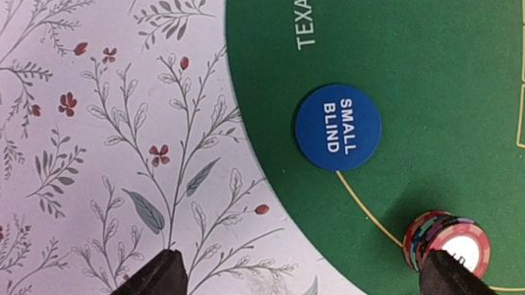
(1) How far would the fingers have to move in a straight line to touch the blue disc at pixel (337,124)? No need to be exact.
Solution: 10 cm
